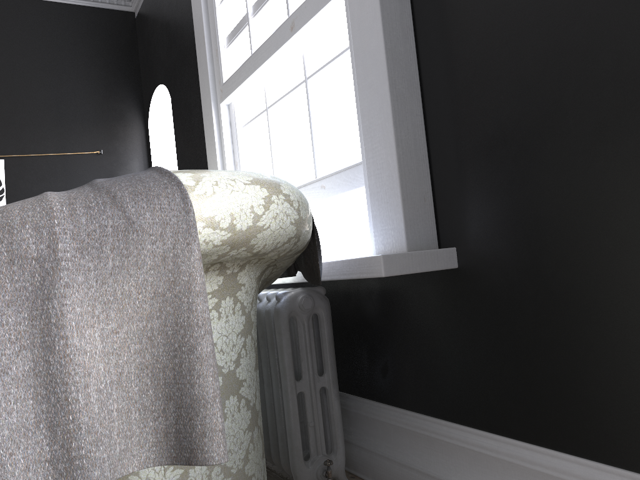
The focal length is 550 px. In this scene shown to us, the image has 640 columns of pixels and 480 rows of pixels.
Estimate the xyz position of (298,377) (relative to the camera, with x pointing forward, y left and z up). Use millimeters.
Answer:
(2222, 86, -508)

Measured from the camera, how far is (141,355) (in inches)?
38.0

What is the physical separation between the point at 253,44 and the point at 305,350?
1.61m

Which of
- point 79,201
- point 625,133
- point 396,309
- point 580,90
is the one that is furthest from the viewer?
point 396,309

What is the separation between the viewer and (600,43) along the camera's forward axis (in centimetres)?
131

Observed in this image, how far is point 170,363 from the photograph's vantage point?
0.98 meters

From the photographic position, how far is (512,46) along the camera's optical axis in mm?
1533

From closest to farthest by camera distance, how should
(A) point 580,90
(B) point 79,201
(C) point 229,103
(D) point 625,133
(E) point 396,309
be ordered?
(B) point 79,201
(D) point 625,133
(A) point 580,90
(E) point 396,309
(C) point 229,103

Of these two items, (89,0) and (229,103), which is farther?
(89,0)

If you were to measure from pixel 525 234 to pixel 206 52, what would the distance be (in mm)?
2406

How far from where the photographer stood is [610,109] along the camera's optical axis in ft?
4.28

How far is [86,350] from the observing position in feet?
2.93

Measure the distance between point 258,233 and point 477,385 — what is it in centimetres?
97

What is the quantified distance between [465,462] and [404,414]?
339 mm

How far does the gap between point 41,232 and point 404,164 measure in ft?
3.92

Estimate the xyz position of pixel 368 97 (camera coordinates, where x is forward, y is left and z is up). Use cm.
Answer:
(190, -17, 53)

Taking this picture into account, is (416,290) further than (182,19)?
No

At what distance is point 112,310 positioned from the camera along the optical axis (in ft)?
3.08

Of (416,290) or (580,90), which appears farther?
(416,290)

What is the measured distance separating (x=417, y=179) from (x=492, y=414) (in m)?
0.78

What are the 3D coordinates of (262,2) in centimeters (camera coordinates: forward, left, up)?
(269, 28, 121)

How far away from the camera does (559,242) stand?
145cm

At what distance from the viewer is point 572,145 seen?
1.40 meters
